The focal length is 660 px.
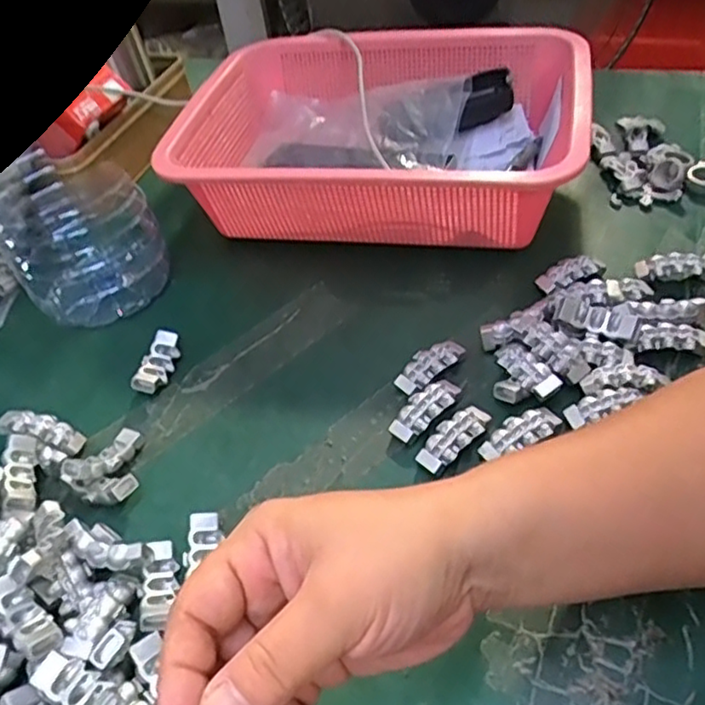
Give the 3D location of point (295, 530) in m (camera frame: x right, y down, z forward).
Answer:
(-0.020, 0.061, 0.226)

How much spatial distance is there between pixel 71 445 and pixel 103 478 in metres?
0.03

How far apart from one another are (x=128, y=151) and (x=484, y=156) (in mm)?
320

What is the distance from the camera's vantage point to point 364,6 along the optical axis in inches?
26.86

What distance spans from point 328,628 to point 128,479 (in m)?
0.20

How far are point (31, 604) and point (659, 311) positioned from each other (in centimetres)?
37.9

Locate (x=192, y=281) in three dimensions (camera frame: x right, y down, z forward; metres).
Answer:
(-0.121, -0.054, 0.500)

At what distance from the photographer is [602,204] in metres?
0.50

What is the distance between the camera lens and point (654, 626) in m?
0.29

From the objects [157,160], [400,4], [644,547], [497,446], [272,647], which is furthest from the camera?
[400,4]

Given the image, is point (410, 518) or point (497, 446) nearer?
point (410, 518)

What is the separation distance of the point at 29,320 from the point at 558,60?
0.45m

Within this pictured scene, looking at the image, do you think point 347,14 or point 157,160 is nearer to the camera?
point 157,160

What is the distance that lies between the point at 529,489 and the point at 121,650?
0.627ft

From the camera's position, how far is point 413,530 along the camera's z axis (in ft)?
0.73

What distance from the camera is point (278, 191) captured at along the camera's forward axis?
45.9 centimetres

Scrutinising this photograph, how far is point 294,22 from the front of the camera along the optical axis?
2.411ft

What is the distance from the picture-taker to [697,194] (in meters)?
0.49

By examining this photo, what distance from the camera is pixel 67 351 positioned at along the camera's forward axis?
470mm

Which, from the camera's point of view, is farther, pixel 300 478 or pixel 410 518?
pixel 300 478

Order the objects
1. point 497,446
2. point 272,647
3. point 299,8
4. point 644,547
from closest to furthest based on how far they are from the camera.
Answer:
point 272,647, point 644,547, point 497,446, point 299,8

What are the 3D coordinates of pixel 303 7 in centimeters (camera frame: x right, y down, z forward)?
(-5.4, -37.8, 72.5)

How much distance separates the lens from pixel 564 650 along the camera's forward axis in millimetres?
292
